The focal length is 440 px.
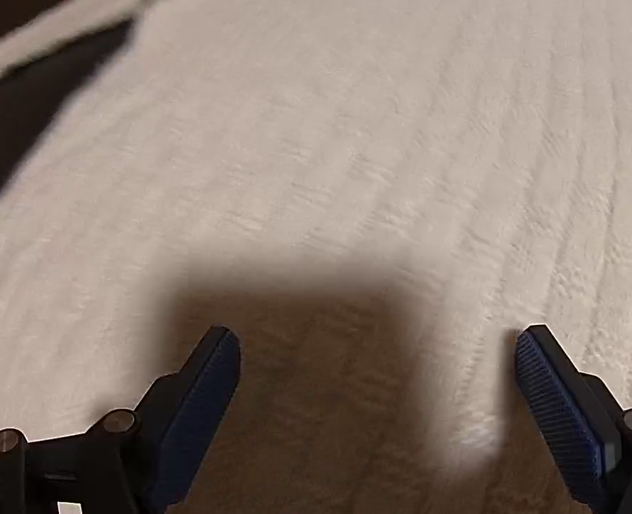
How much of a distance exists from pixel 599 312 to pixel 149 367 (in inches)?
5.37

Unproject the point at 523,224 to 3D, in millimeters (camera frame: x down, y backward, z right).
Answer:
(-9, -125, 64)

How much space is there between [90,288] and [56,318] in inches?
0.74

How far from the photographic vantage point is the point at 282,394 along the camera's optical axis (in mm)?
117

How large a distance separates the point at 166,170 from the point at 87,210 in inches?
1.56

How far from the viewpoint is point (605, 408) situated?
0.07 m

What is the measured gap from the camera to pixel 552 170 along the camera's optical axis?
0.13 meters

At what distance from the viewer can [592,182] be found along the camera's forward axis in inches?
4.96

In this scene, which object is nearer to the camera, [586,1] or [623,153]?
[623,153]

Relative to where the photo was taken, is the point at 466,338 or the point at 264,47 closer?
the point at 466,338

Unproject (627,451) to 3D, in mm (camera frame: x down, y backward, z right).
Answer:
(38, -61, 56)

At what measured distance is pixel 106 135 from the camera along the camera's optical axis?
0.624 feet

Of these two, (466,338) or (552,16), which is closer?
(466,338)

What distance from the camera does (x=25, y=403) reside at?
5.02 inches

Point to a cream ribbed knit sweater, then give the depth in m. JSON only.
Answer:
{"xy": [417, 111], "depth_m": 0.157}

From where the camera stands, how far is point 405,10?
19.4 centimetres

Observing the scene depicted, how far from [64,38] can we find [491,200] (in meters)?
0.35

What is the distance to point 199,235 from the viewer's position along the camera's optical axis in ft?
0.49
